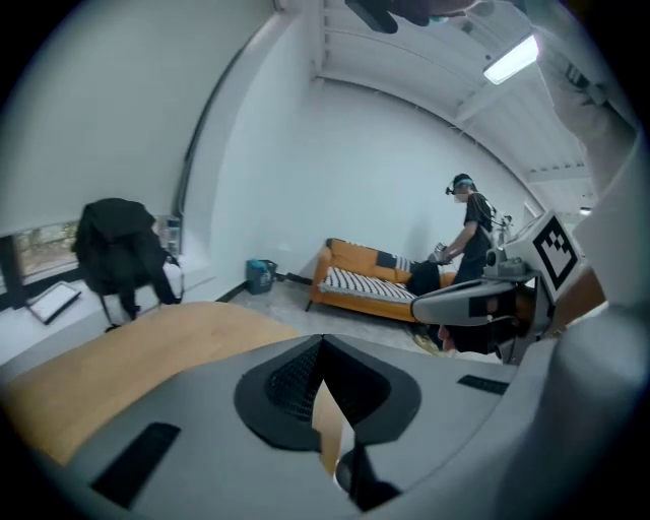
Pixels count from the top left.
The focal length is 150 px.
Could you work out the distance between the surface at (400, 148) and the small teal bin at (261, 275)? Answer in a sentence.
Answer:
The surface at (400, 148) and the small teal bin at (261, 275) are 212 cm apart.
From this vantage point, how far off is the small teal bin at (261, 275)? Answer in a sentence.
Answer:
The small teal bin at (261, 275) is at a depth of 131 cm.
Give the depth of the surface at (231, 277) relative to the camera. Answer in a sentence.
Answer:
The picture puts the surface at (231, 277) at a depth of 109 cm.
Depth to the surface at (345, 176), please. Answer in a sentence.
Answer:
Along the camera's viewing axis, the surface at (345, 176) is 159 cm out.
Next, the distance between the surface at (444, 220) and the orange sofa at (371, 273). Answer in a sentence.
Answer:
The distance separating the surface at (444, 220) and the orange sofa at (371, 273) is roughly 130 cm.
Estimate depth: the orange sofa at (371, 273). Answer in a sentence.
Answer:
Relative to the camera, the orange sofa at (371, 273) sits at a depth of 150 cm.
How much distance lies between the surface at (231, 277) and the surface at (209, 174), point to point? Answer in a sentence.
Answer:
The distance from the surface at (231, 277) to the surface at (209, 174) is 75 cm.
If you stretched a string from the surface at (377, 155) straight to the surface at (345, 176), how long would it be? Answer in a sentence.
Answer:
The real-world distance between the surface at (377, 155) and the surface at (345, 176) is approximately 47 cm.
